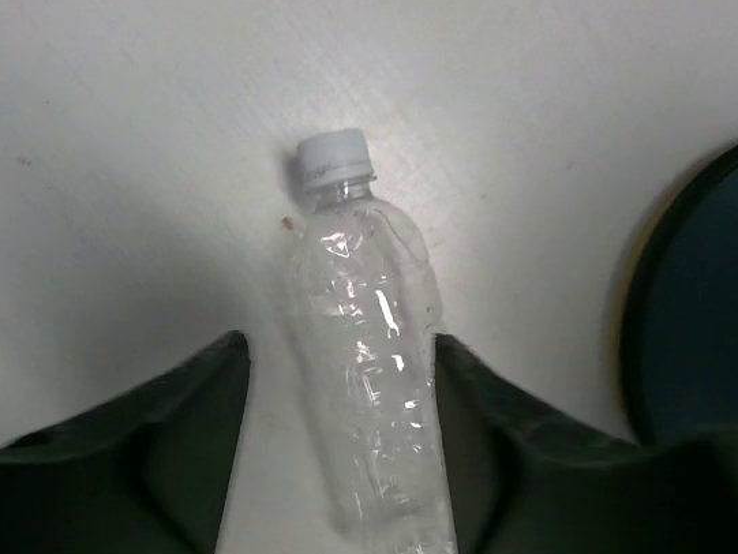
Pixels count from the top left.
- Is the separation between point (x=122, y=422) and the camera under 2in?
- no
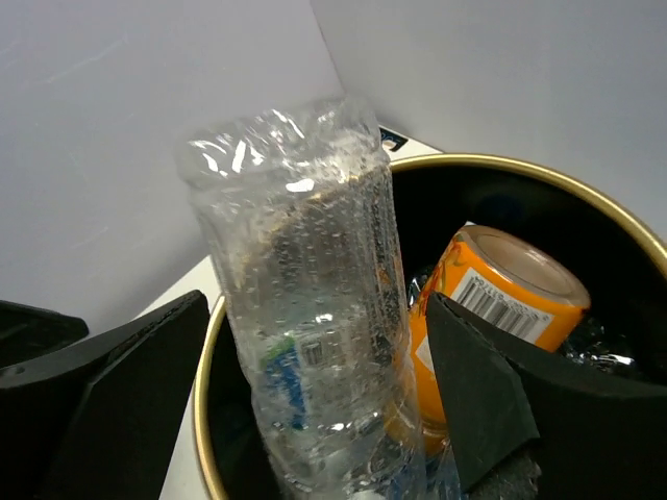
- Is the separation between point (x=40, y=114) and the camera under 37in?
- yes
